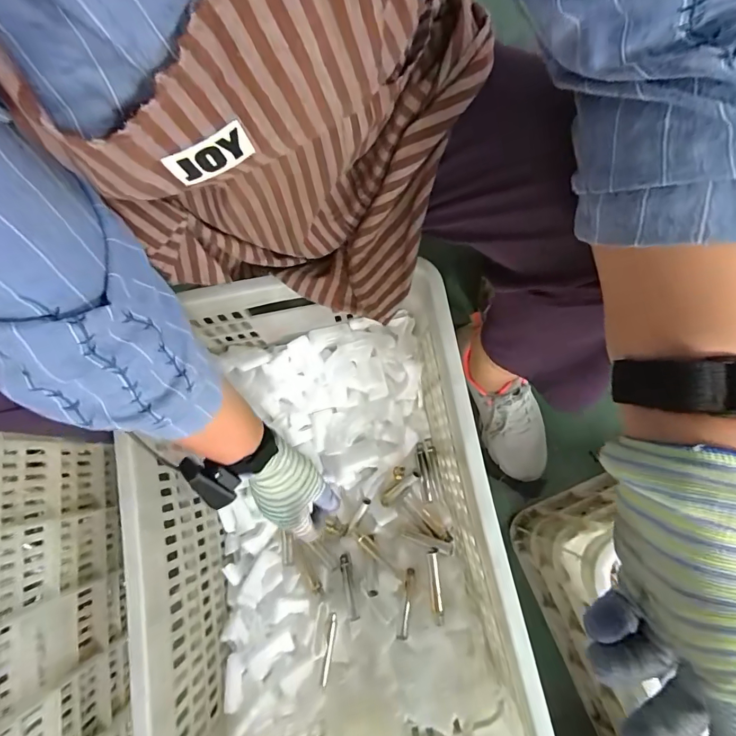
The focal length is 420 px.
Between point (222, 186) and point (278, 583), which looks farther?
point (278, 583)

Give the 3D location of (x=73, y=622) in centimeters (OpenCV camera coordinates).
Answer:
(-33.9, 29.4, 50.2)

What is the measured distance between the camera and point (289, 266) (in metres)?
0.455

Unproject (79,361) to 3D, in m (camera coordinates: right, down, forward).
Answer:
(-0.185, -0.005, 0.277)

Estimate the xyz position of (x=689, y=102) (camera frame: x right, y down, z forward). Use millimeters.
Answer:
(136, -112, 173)

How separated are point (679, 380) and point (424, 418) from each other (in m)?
0.429

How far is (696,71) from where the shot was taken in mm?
169

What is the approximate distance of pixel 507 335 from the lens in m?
0.462

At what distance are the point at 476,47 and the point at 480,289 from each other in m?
0.468

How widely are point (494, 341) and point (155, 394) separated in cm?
35.1

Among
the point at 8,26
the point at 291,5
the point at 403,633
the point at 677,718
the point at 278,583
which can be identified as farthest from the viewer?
the point at 278,583

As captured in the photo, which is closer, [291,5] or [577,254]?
[291,5]

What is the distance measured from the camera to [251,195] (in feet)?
1.149

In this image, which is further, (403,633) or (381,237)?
(403,633)

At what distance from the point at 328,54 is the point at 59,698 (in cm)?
63.8

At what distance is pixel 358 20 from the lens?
216 mm

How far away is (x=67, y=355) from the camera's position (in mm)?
269

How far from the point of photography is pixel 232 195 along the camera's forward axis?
343 millimetres

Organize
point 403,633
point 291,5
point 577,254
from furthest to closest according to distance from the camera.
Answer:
point 403,633, point 577,254, point 291,5

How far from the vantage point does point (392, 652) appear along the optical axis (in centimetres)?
52.9

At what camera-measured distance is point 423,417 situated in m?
0.608

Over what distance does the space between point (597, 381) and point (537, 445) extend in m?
0.279

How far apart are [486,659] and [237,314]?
0.498 m
